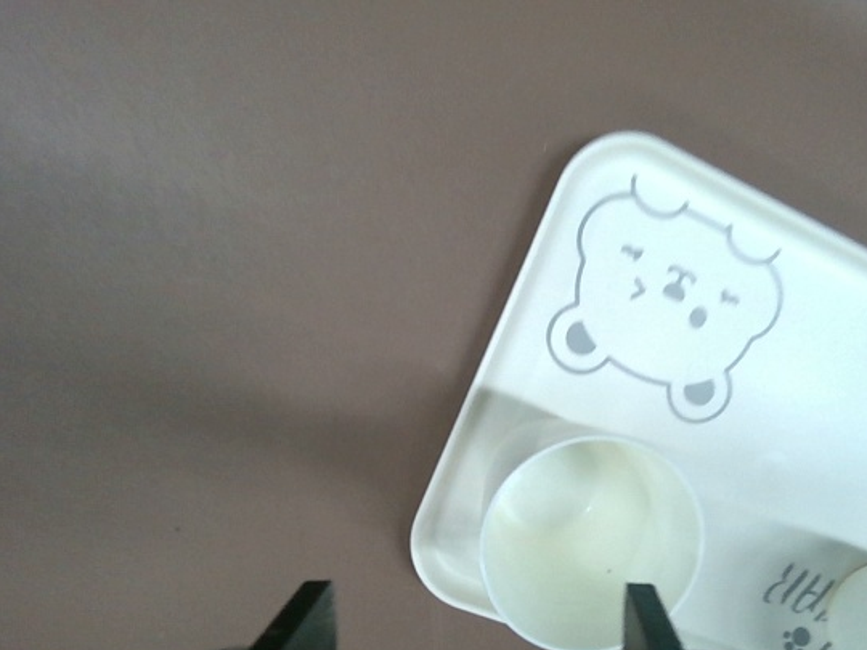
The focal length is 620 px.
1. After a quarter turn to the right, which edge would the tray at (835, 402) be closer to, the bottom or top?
Bottom
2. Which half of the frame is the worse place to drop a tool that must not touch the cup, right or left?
Right
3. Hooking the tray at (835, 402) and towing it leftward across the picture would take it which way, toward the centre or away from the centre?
Toward the centre
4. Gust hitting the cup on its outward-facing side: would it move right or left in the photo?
Left
